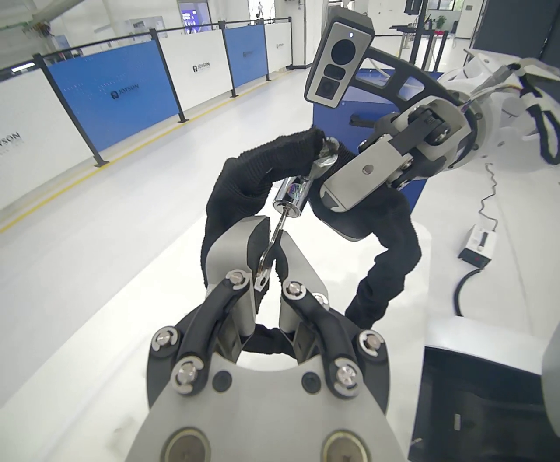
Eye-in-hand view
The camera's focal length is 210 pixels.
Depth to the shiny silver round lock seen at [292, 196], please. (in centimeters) Approx. 12.5 cm
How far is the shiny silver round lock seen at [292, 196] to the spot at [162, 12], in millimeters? Approx. 5007 mm
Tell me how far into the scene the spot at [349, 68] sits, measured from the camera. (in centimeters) Approx. 15.9 cm
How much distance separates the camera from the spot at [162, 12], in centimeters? Approx. 310.7 cm
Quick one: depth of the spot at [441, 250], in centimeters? Approx. 116.1 cm
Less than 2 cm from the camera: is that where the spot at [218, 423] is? No
